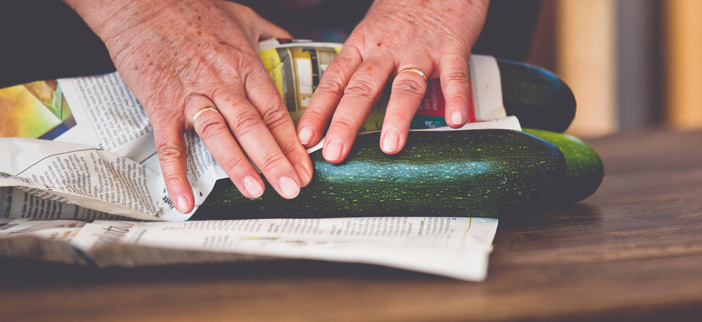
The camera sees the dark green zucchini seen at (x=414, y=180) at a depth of 34.0cm.
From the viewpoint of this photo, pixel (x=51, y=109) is 38.5cm away.
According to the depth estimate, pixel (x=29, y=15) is 45.2cm from the camera.
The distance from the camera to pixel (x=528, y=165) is 33.6cm.
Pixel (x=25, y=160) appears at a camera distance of 34.0cm.
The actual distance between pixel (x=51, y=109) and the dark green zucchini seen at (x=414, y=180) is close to 26.0cm.
